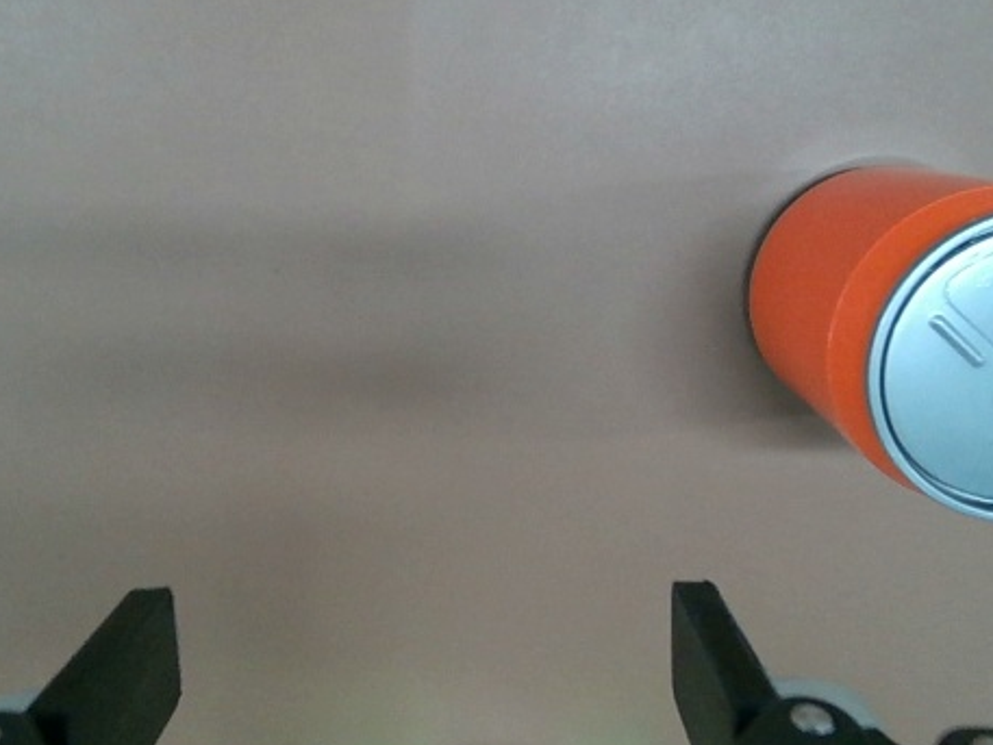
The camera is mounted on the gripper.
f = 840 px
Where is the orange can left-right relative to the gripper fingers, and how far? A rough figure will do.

Right 0.26 metres

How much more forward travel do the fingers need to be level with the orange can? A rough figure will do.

Roughly 0.25 metres

